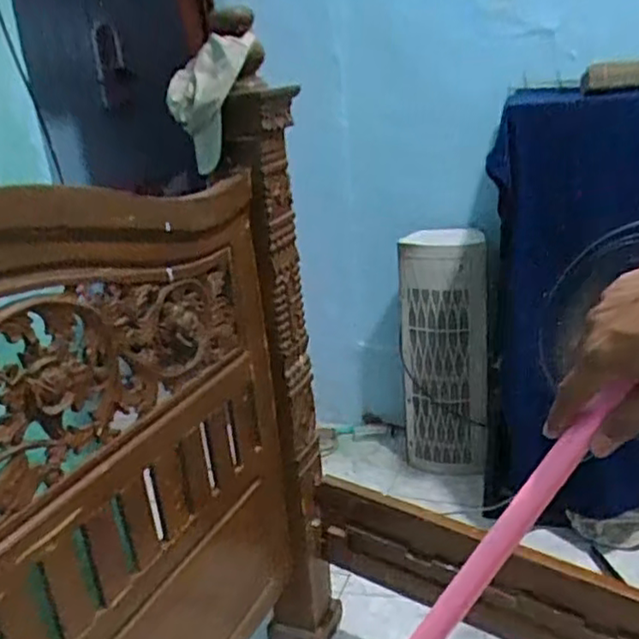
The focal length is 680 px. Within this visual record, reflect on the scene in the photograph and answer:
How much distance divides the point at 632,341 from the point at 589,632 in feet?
3.656

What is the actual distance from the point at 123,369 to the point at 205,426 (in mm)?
252

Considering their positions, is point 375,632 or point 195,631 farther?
point 375,632

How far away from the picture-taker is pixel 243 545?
147.4 centimetres

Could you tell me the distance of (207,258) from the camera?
1.231 m

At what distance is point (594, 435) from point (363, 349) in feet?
6.691

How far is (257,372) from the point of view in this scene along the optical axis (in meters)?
1.362

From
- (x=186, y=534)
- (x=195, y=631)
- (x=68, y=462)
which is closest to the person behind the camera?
(x=68, y=462)

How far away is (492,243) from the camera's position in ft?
6.160

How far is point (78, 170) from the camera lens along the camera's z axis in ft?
4.786

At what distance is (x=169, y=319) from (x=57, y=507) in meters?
0.344

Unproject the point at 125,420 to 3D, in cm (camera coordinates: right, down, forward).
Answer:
(-31.0, 16.1, 108.4)

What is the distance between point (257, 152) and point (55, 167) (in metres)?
0.427

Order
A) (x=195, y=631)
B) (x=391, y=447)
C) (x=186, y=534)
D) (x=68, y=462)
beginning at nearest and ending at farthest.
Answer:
1. (x=68, y=462)
2. (x=186, y=534)
3. (x=195, y=631)
4. (x=391, y=447)

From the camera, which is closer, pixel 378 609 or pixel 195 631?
pixel 195 631

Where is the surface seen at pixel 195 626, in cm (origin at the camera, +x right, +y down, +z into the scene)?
(-26.7, 66.1, 145.9)

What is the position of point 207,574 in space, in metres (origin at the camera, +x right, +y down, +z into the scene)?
(-0.239, 0.545, 1.450)

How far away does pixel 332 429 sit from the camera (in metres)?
2.601

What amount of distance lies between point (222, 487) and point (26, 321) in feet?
1.996

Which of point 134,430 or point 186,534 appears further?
point 186,534

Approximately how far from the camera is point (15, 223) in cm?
84.3

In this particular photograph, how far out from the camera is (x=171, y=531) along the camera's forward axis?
1.198 m

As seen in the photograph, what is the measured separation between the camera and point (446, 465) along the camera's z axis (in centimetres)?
231.6
